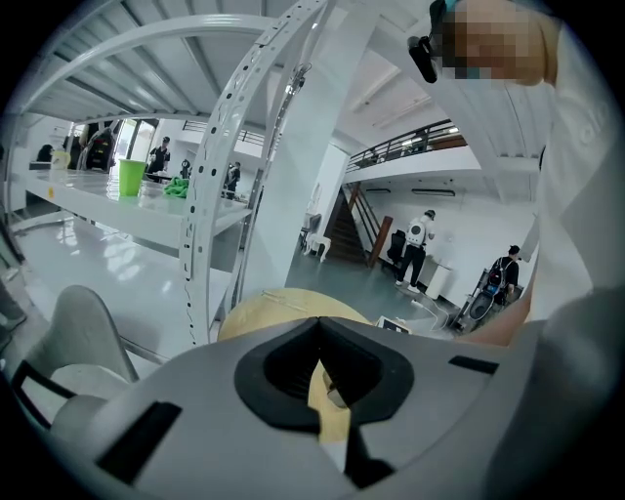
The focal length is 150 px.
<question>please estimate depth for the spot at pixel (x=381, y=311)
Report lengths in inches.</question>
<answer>It's roughly 64.2in from the lens.</answer>
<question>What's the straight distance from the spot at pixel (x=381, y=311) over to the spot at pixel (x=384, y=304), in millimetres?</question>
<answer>Approximately 234mm.</answer>
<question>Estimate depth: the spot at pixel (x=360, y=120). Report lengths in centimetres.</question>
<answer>Approximately 493.3cm.</answer>
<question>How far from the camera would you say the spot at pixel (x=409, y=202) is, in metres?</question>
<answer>Maybe 3.718m.</answer>
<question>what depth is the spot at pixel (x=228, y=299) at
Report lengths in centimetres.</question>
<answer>Approximately 63.1cm.</answer>
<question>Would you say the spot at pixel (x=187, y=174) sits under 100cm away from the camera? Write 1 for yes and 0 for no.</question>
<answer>0</answer>
